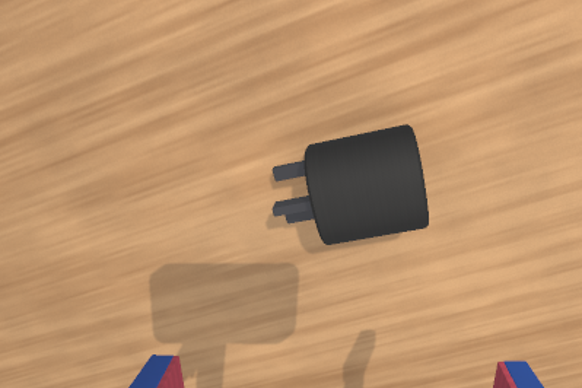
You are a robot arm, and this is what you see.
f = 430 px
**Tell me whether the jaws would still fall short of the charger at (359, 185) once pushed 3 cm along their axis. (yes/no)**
yes

